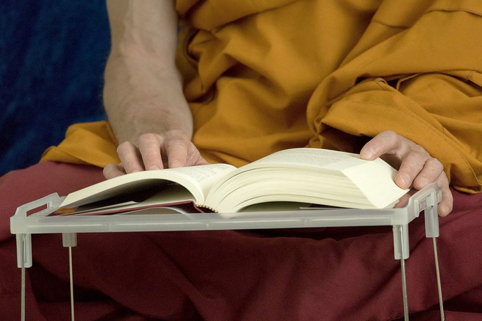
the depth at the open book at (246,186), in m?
Roughly 0.833m.
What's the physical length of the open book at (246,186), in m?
About 0.290m, I think.
